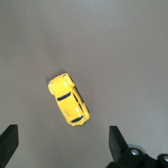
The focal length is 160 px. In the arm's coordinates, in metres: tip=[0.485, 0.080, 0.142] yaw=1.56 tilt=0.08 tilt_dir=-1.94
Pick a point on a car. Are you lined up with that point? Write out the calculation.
Car: pixel (69, 105)
Spot straight below the gripper: (73, 100)
Gap right in the image ≈ -0.006 m
Gap up in the image ≈ -0.007 m
Image right, in the arm's axes = (cos(yaw), sin(yaw)) = (cos(1.56), sin(1.56)) = (0.011, 1.000)
Image up, in the arm's axes = (-sin(yaw), cos(yaw)) = (-1.000, 0.011)
Move = gap right * image right + gap up * image up = -0.006 * (0.011, 1.000) + (-0.007) * (-1.000, 0.011) = (0.007, -0.006) m
New position = tip + move = (0.485, 0.080) + (0.007, -0.006) = (0.492, 0.074) m
Length of the move = sqrt(0.007^2 + (-0.006)^2) = 0.009 m
Lined up (within 0.02 m)? 0.009 < 0.02, so yes
